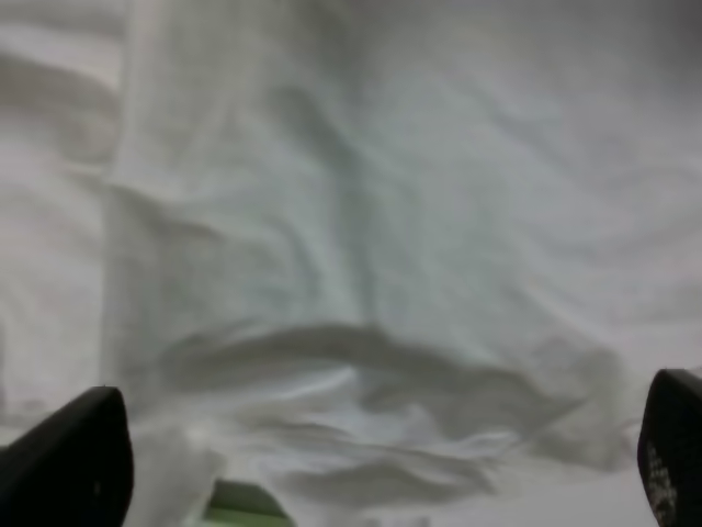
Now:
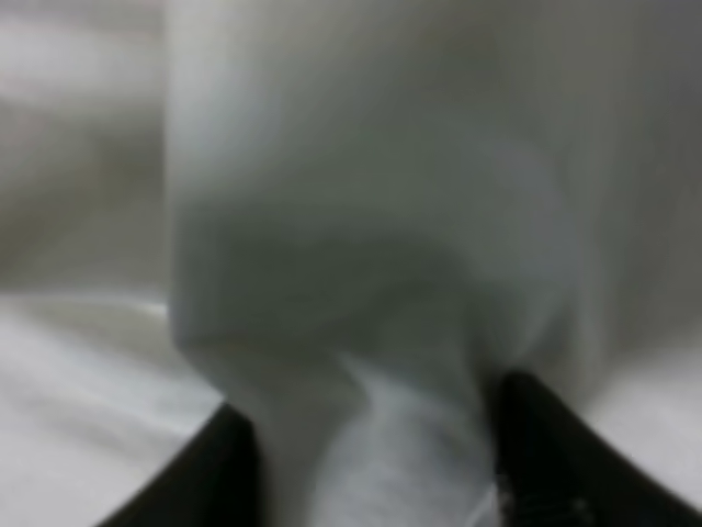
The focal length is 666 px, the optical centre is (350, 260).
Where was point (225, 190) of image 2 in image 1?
[198, 108]
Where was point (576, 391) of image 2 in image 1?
[392, 236]
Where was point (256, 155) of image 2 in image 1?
[214, 89]
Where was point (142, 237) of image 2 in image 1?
[154, 133]
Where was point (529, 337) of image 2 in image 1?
[364, 202]
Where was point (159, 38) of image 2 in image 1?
[166, 26]
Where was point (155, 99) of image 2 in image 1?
[163, 58]
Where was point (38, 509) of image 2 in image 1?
[90, 298]
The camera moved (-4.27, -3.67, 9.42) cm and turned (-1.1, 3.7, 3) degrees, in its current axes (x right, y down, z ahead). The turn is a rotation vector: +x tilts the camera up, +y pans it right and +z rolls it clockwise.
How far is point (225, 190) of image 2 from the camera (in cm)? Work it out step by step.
In image 1: (198, 108)
Lens distortion: small
With the camera's turn undone = (198, 108) rotated by (1.1, -3.7, -3) degrees = (143, 101)
Parallax in y = 101 - 190 = -89 px
Pixels from centre = 101 - 260 = -159 px
Depth = (focal length × move down - pixels from centre × move ahead) / parallax = (666 × (-3.67) - (-159) × 9.42) / (-89) = (-2444.22 - (-1497.78)) / (-89) = -946.44 / (-89) = 10.6 cm
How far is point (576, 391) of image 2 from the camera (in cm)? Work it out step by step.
In image 1: (392, 236)
Lens distortion: small
With the camera's turn undone = (392, 236) rotated by (1.1, -3.7, -3) degrees = (347, 222)
Parallax in x = 347 - 576 = -229 px
Pixels from centre = 347 - 350 = -3 px
Depth = (focal length × move right - pixels from centre × move ahead) / parallax = (666 × (-4.27) - (-3) × 9.42) / (-229) = (-2843.82 - (-28.26)) / (-229) = -2815.56 / (-229) = 12.3 cm
